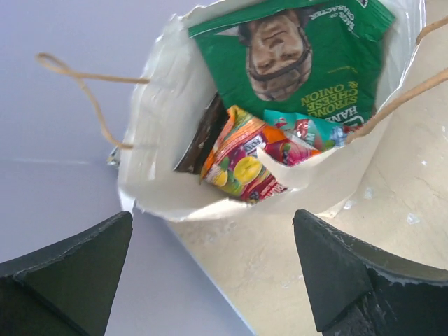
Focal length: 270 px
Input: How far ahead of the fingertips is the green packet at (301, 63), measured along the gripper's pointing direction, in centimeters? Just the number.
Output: 21.2
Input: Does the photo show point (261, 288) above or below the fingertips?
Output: below
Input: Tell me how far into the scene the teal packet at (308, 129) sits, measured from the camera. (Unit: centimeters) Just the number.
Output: 34.6
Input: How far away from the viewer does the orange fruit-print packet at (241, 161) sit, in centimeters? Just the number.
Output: 33.8
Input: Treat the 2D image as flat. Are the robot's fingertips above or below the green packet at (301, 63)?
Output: below
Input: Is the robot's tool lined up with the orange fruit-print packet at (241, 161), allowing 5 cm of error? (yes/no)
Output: no
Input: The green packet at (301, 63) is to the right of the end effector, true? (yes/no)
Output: yes
